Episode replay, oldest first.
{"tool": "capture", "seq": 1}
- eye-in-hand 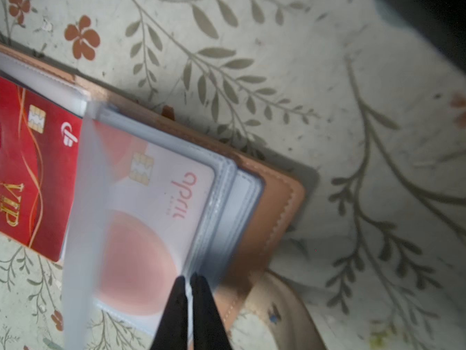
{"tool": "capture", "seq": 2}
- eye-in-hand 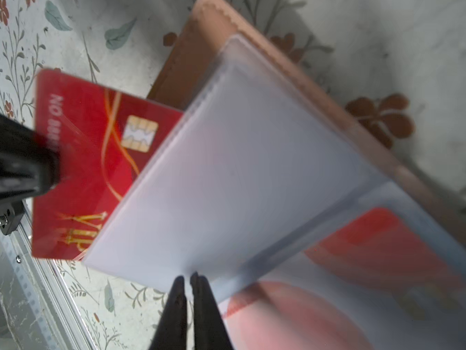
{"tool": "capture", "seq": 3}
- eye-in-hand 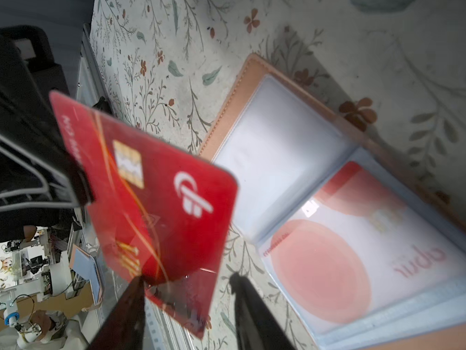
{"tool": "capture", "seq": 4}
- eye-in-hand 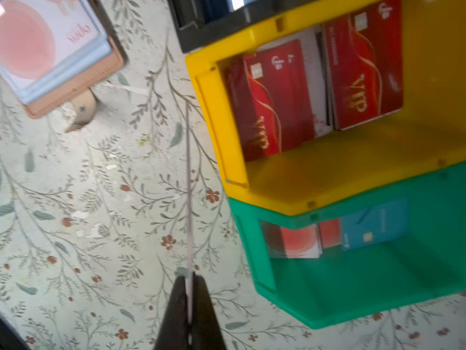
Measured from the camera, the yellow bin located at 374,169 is 18.8 cm away.
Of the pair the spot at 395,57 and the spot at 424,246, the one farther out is the spot at 424,246.
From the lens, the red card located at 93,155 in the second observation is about 6.5 cm away.
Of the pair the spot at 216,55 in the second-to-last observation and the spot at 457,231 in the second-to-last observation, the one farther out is the spot at 216,55 in the second-to-last observation.
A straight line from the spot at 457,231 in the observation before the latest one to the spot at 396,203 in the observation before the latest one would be 2.0 cm long.
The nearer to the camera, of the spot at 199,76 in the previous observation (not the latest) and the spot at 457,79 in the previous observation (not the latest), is the spot at 457,79 in the previous observation (not the latest).
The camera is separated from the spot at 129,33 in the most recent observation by 17.9 cm.
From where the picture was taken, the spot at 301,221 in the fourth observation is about 18.5 cm away.
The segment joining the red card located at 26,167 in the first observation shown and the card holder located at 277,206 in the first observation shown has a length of 11.8 cm.
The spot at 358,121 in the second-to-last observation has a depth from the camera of 13.0 cm.
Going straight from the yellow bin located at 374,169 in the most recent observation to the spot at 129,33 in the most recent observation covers 21.5 cm.
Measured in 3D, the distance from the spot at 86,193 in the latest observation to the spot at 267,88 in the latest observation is 20.7 cm.
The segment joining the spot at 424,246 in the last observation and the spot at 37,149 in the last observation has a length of 39.4 cm.
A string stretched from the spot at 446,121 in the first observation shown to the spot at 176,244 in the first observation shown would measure 9.4 cm.
